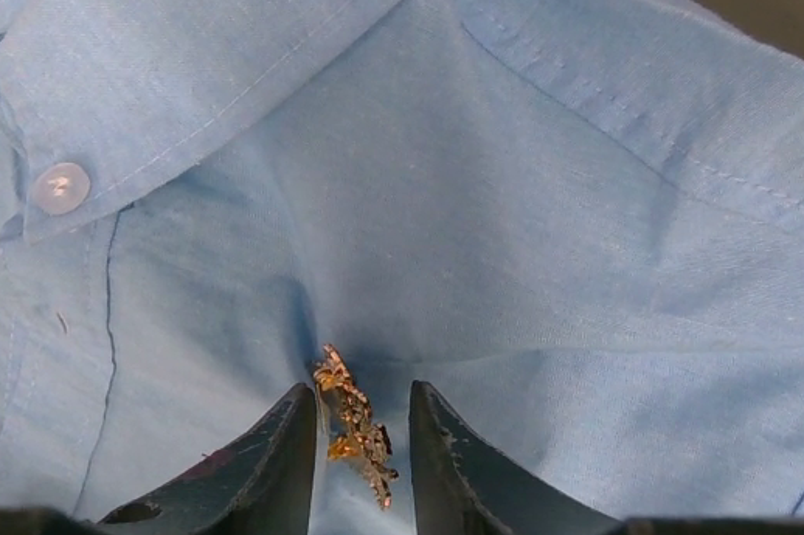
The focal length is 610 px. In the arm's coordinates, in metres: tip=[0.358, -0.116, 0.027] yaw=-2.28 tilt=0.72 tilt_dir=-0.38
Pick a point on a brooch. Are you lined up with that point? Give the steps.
Brooch: at (354, 428)
Going straight down, the gripper lands at: (361, 394)
Offset right in the picture ≈ -0.001 m
Offset up in the picture ≈ -0.007 m
Picture right, in the arm's axes = (cos(yaw), sin(yaw)) = (cos(-2.28), sin(-2.28)) = (-0.651, -0.759)
Picture up, in the arm's axes = (-sin(yaw), cos(yaw)) = (0.759, -0.651)
Move = offset right · picture right + offset up · picture up = -0.001 · (-0.651, -0.759) + (-0.007) · (0.759, -0.651) = (-0.005, 0.005) m
Target = tip + move = (0.358, -0.116) + (-0.005, 0.005) = (0.353, -0.111) m
Distance to move = √((-0.005)² + 0.005²) = 0.007 m
Lined up (within 0.02 m)? 0.007 < 0.02, so yes
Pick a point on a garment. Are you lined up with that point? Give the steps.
Garment: at (579, 214)
Going straight down, the gripper lands at: (361, 394)
Offset right in the picture ≈ 0.047 m
Offset up in the picture ≈ 0.045 m
Picture right, in the arm's axes = (cos(yaw), sin(yaw)) = (cos(-2.28), sin(-2.28)) = (-0.651, -0.759)
Picture up, in the arm's axes = (-sin(yaw), cos(yaw)) = (0.759, -0.651)
Move = offset right · picture right + offset up · picture up = 0.047 · (-0.651, -0.759) + 0.045 · (0.759, -0.651) = (0.004, -0.065) m
Target = tip + move = (0.358, -0.116) + (0.004, -0.065) = (0.362, -0.181) m
Distance to move = √(0.004² + (-0.065)²) = 0.065 m
Lined up (within 0.02 m)? 0.065 ≥ 0.02, so no
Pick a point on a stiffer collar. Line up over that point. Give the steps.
Stiffer collar: at (193, 61)
Going straight down, the gripper lands at: (361, 394)
Offset right in the picture ≈ -0.024 m
Offset up in the picture ≈ 0.072 m
Picture right, in the arm's axes = (cos(yaw), sin(yaw)) = (cos(-2.28), sin(-2.28)) = (-0.651, -0.759)
Picture up, in the arm's axes = (-sin(yaw), cos(yaw)) = (0.759, -0.651)
Move = offset right · picture right + offset up · picture up = -0.024 · (-0.651, -0.759) + 0.072 · (0.759, -0.651) = (0.070, -0.029) m
Target = tip + move = (0.358, -0.116) + (0.070, -0.029) = (0.428, -0.145) m
Distance to move = √(0.070² + (-0.029)²) = 0.076 m
Lined up before the move (within 0.02 m)? 0.076 ≥ 0.02, so no
